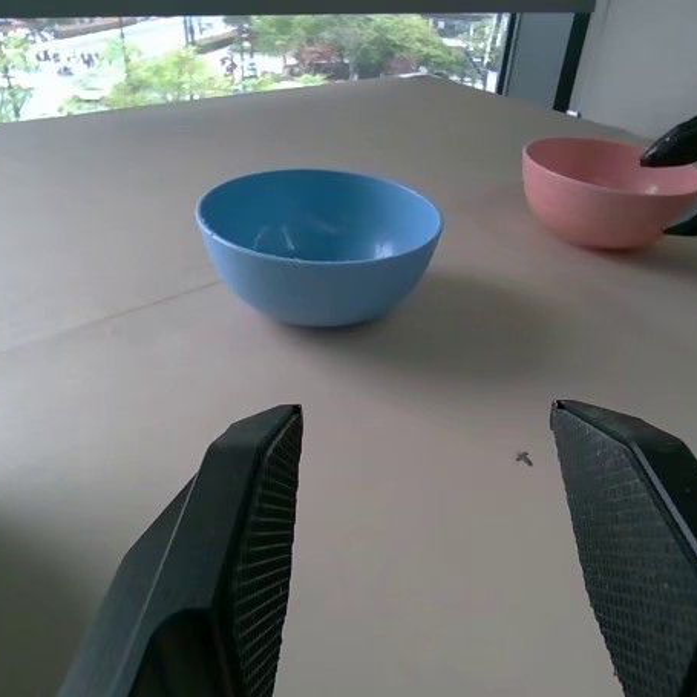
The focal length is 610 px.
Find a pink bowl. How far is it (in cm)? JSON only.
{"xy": [590, 190], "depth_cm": 39.6}
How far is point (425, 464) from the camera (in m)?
0.253
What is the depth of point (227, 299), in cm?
35.6
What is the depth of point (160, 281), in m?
0.367
